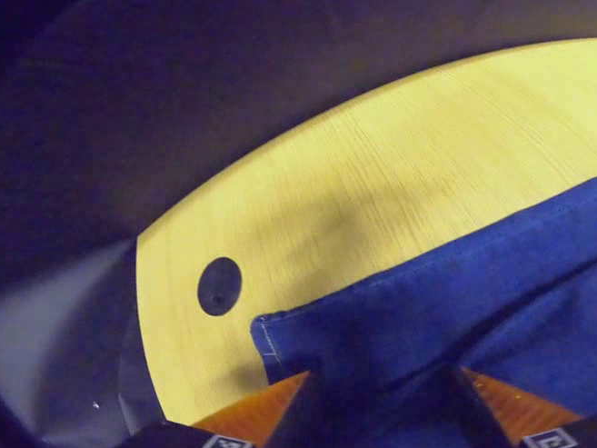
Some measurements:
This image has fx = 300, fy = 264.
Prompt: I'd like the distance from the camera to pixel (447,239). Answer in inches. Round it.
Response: 7 in

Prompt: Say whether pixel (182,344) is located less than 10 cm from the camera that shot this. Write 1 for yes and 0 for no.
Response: 0

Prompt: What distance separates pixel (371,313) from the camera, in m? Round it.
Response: 0.17 m

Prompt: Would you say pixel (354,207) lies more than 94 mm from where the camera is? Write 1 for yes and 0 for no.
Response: 1

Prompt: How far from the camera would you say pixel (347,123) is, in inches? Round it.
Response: 10 in

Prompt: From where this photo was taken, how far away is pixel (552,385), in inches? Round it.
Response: 3 in

